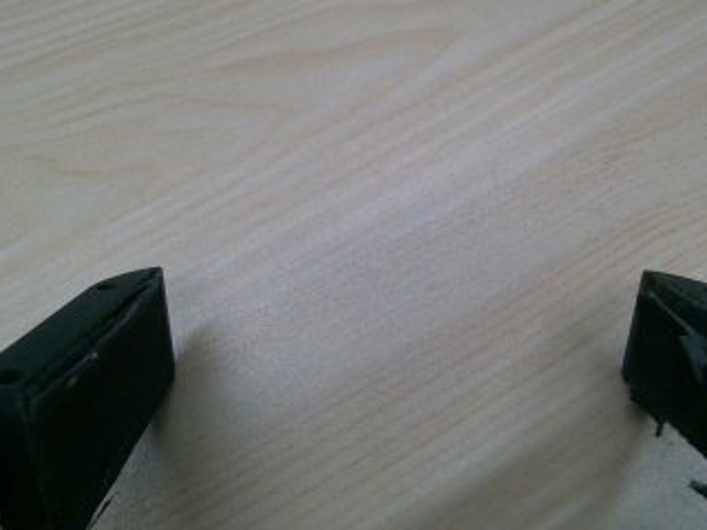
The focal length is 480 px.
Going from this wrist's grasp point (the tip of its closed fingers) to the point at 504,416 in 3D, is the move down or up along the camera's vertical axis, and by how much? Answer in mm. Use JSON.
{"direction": "down", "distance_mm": 23}

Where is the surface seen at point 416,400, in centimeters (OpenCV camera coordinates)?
(1.3, 2.8, 9.7)

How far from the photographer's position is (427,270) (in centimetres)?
11.0

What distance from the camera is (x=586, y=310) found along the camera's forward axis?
10.5cm

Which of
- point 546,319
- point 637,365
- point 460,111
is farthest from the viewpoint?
point 460,111

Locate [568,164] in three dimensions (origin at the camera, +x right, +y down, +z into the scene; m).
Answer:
(0.055, -0.026, 0.123)

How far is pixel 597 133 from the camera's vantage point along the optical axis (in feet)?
0.417

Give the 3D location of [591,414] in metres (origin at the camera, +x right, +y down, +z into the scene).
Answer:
(0.048, 0.030, 0.095)

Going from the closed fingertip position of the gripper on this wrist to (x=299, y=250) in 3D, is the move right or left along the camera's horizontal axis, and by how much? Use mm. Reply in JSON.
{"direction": "left", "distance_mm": 23}

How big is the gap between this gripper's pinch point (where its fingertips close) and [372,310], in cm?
1.0

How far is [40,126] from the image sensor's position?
0.130 meters

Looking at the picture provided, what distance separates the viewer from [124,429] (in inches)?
2.91

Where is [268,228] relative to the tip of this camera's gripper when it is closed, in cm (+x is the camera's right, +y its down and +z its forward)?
(-3.1, -1.6, 0.2)

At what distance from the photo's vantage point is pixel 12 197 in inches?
4.72

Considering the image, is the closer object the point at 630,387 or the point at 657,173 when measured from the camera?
the point at 630,387

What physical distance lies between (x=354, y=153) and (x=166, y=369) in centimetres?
6.9

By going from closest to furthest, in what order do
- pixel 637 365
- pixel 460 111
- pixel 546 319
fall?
pixel 637 365 < pixel 546 319 < pixel 460 111

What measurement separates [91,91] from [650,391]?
15.4 cm

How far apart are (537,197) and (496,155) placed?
0.016 metres

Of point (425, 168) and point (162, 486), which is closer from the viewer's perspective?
point (162, 486)

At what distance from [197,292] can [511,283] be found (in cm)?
7.1

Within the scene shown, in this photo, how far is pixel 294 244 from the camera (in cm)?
11.3

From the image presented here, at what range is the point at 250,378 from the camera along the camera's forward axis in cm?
9.9

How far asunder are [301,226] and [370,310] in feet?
0.088

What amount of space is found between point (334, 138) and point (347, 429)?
0.242 feet

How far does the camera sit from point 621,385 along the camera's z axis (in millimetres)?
98

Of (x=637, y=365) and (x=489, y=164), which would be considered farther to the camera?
(x=489, y=164)
